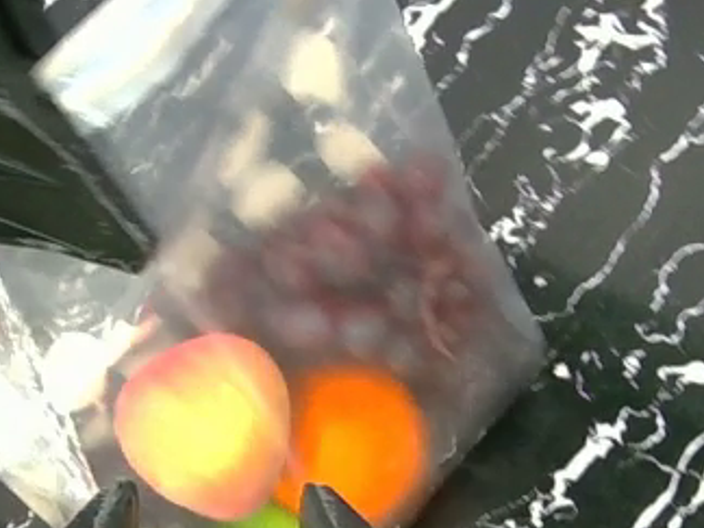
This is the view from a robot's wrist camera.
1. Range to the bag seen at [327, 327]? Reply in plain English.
I'd estimate 29.9 centimetres.
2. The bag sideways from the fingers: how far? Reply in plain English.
That's 3.8 centimetres to the right.
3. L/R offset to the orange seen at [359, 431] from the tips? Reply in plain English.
Approximately 5.2 centimetres to the right.
